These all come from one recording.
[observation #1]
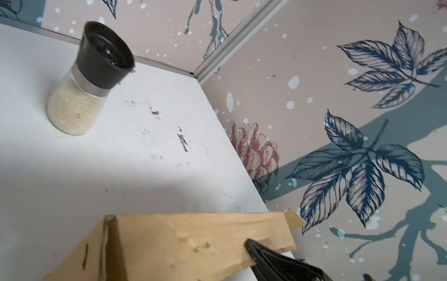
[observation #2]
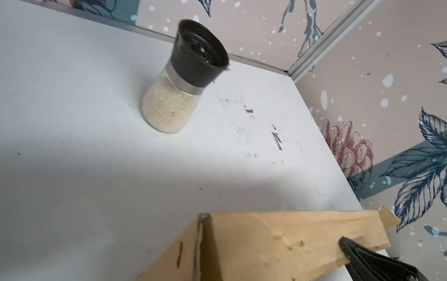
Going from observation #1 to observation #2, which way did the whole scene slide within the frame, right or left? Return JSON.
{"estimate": "right"}

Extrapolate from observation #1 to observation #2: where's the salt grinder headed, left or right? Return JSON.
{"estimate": "right"}

